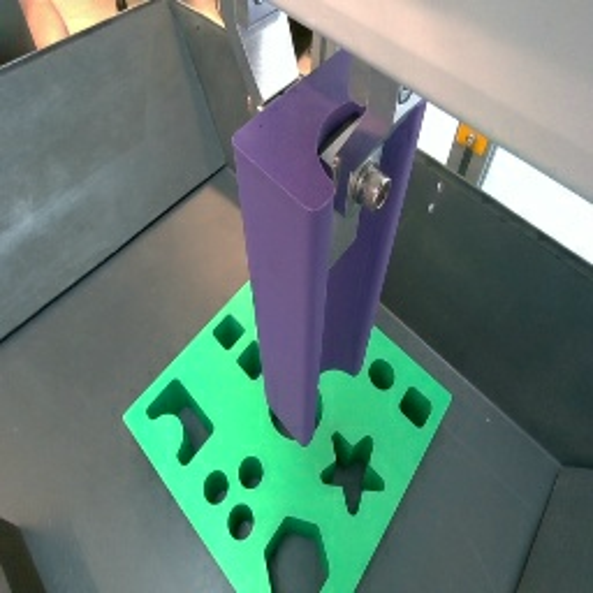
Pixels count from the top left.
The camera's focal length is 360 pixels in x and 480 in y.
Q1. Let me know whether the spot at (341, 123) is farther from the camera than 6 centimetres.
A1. Yes

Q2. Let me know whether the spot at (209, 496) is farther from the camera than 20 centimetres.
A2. Yes

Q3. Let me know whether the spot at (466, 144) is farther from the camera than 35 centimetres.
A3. Yes

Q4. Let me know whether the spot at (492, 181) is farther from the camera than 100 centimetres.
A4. No

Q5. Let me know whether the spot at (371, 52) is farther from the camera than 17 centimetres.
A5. No

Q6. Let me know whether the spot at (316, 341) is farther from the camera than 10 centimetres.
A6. Yes

